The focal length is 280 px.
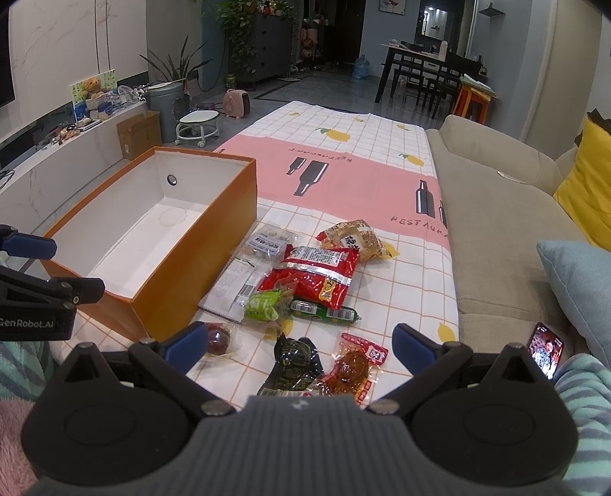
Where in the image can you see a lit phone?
[546,349]

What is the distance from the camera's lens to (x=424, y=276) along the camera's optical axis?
427mm

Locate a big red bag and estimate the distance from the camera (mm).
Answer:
(313, 275), 351 mm

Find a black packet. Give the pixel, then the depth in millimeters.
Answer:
[294,363], 285 millimeters

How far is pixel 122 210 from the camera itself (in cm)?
41.9

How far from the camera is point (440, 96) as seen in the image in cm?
292.3

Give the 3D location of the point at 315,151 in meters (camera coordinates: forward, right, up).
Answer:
(0.720, 0.037, 0.280)

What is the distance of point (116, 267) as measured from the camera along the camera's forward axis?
39.1cm

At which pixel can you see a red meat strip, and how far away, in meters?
(353, 370), 0.301 meters

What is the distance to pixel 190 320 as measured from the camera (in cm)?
34.3

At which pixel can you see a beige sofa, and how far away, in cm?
(497,214), 59.2 cm

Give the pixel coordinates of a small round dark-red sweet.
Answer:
(218, 340)

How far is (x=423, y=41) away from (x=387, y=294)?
527.0cm

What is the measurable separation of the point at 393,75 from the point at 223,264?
3.855m

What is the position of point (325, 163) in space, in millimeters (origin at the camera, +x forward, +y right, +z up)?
(672, 58, 231)

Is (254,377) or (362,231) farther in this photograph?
(362,231)

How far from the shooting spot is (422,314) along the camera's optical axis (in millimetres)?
373

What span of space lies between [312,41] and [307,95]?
2.625 meters

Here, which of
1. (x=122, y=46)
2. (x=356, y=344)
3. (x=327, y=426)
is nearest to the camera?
(x=327, y=426)

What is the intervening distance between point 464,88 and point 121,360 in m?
3.019

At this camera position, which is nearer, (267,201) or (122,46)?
(267,201)

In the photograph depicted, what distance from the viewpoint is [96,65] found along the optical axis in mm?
1167

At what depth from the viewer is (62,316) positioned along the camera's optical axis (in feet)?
0.352
